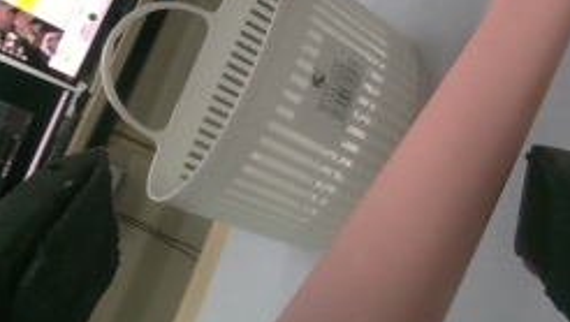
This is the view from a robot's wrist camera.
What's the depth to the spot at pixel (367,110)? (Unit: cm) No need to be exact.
25 centimetres
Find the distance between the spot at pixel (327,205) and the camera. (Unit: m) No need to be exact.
0.26 metres
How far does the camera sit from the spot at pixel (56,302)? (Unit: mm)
72 millimetres
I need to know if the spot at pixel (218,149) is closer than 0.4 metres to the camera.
yes
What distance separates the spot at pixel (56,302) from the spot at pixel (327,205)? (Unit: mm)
198 millimetres
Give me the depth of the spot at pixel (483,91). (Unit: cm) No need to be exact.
9 centimetres
